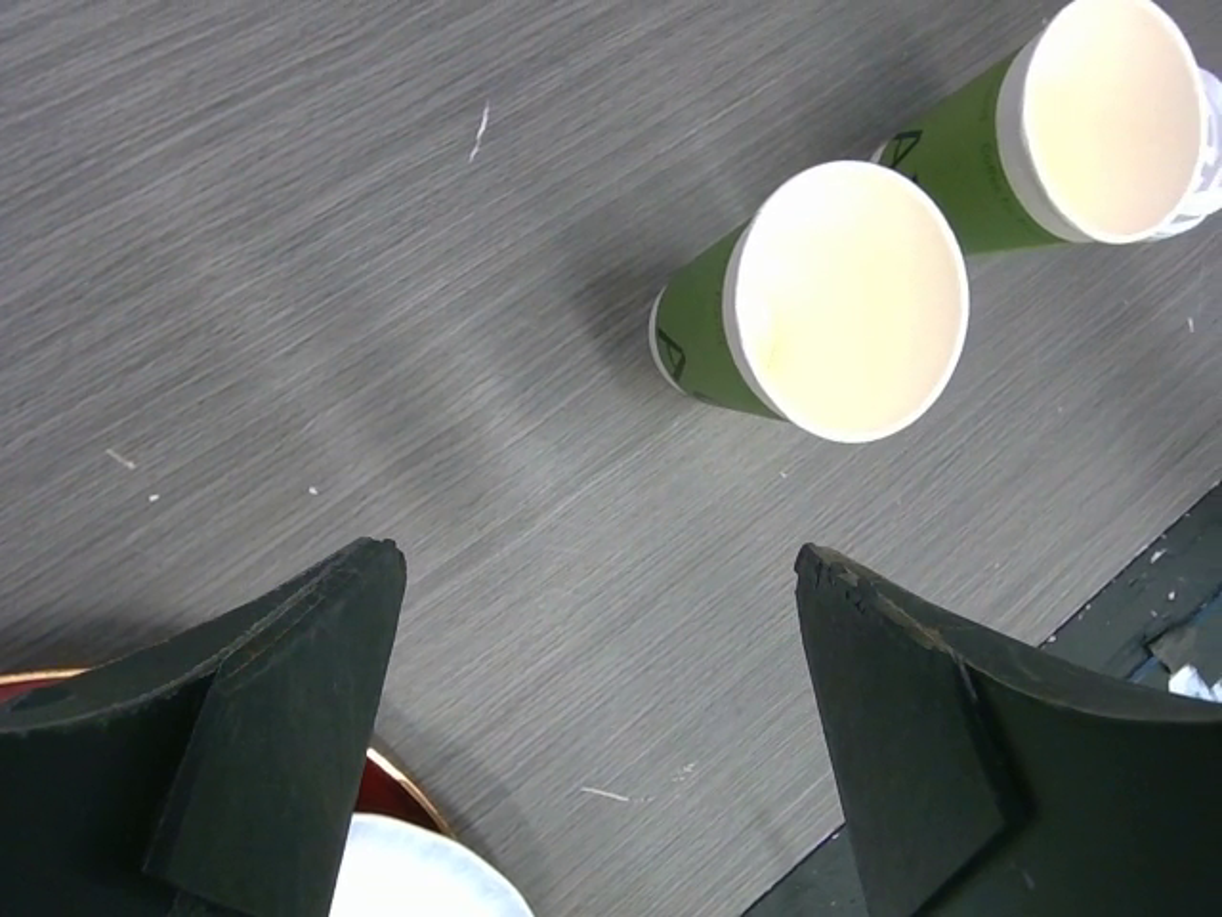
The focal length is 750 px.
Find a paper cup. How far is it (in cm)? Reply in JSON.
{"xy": [821, 319], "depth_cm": 30.5}
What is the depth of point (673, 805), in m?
0.353
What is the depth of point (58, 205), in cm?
26.1
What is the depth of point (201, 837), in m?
0.076
